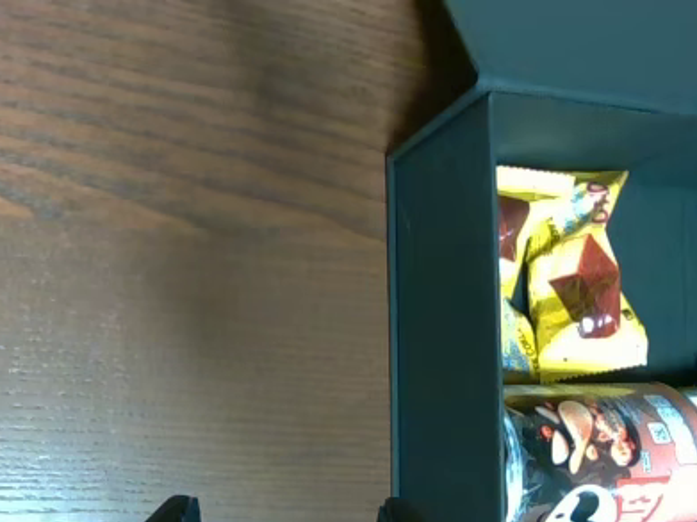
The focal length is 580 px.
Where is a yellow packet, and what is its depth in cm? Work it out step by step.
Location: (590, 335)
Endpoints: (572, 198), (595, 371)
Size in the image = sqrt((595 - 572)^2 + (371 - 198)^2) = 175 px
True size: about 8.0 cm
Distance = focal length * true size / size in the image = 580 * 8.0 / 175 = 26.5 cm
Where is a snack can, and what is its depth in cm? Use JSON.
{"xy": [614, 469], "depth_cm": 21.8}
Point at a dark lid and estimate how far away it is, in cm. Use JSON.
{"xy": [678, 56], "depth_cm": 24.5}
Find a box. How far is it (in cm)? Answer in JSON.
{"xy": [681, 91], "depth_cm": 23.2}
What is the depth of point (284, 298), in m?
0.266
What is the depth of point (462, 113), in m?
0.221
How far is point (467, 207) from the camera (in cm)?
21.7
